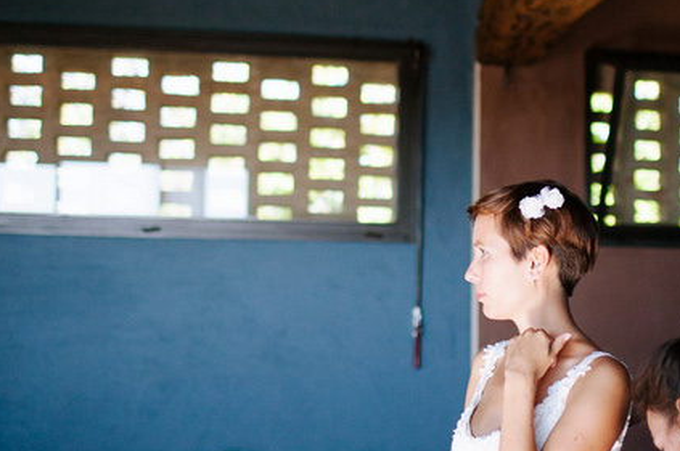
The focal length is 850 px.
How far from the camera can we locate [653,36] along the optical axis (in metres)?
4.16

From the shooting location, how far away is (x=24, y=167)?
164 inches

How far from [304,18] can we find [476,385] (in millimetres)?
2524

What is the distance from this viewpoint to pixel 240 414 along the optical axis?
4.15 metres

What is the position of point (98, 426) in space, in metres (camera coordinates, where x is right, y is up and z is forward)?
(-1.11, -0.93, 4.16)

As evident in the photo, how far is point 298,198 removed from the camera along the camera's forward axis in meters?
4.16

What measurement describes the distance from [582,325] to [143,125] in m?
2.33

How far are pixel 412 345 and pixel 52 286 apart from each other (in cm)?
172

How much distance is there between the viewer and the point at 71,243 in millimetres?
4187

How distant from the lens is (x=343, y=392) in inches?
163

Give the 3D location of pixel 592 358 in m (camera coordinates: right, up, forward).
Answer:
(0.57, -0.30, 1.91)

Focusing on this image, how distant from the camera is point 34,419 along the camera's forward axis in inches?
164

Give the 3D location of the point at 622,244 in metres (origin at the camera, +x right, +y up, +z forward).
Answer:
(1.40, -0.10, 4.10)

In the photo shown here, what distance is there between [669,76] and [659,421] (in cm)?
285

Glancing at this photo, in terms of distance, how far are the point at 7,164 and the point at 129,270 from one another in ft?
2.47

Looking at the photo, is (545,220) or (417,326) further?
(417,326)

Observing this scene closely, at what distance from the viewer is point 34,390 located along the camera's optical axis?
417 centimetres

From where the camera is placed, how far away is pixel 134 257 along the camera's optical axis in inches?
164

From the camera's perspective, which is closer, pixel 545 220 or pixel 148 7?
pixel 545 220

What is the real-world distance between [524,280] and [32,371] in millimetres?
2904
